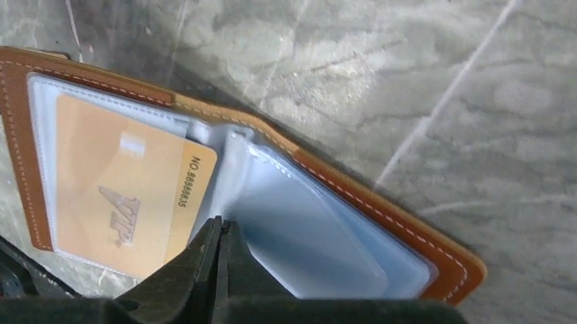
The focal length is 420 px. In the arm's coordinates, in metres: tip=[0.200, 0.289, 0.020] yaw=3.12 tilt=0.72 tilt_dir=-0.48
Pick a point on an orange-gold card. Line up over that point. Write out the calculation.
Orange-gold card: at (132, 188)
Where the gripper would land: (239, 213)
Gap right in the image ≈ -0.030 m
Gap up in the image ≈ 0.011 m
Image right, in the arm's axes = (cos(yaw), sin(yaw)) = (cos(3.12), sin(3.12)) = (-1.000, 0.022)
Image up, in the arm's axes = (-sin(yaw), cos(yaw)) = (-0.022, -1.000)
Move = gap right × image right + gap up × image up = -0.030 × (-1.000, 0.022) + 0.011 × (-0.022, -1.000) = (0.030, -0.012) m
Goal = tip + move = (0.200, 0.289) + (0.030, -0.012) = (0.230, 0.277) m
Distance to move = √(0.030² + (-0.012)²) = 0.032 m
Lined up to begin with (within 0.02 m)? 0.032 ≥ 0.02, so no
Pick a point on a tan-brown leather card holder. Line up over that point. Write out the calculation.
Tan-brown leather card holder: at (458, 275)
Where the gripper would land: (239, 213)
Gap right in the image ≈ 0.074 m
Gap up in the image ≈ 0.016 m, ignoring height (the point only appears below the landing spot because of the viewpoint)
Image right, in the arm's axes = (cos(yaw), sin(yaw)) = (cos(3.12), sin(3.12)) = (-1.000, 0.022)
Image up, in the arm's axes = (-sin(yaw), cos(yaw)) = (-0.022, -1.000)
Move = gap right × image right + gap up × image up = 0.074 × (-1.000, 0.022) + 0.016 × (-0.022, -1.000) = (-0.074, -0.014) m
Goal = tip + move = (0.200, 0.289) + (-0.074, -0.014) = (0.126, 0.275) m
Distance to move = √((-0.074)² + (-0.014)²) = 0.075 m
Lined up to begin with (within 0.02 m)? 0.075 ≥ 0.02, so no
